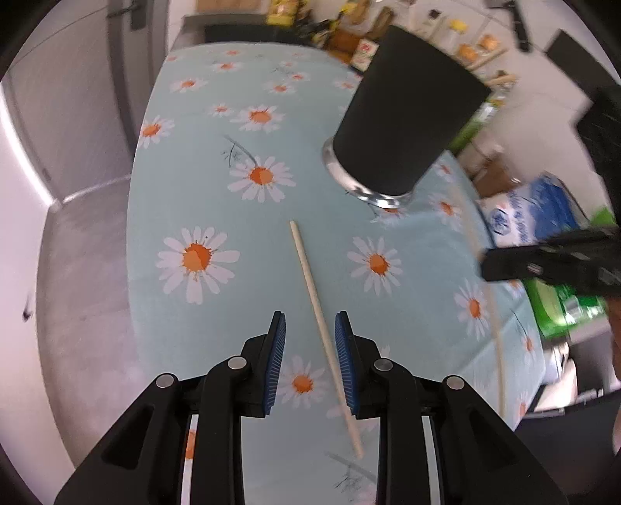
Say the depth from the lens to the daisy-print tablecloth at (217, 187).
19.2 cm.
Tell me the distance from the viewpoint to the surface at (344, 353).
9.3 cm.
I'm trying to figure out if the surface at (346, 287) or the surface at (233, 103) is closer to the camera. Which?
The surface at (346, 287).
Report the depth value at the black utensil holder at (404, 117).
15.6 cm.
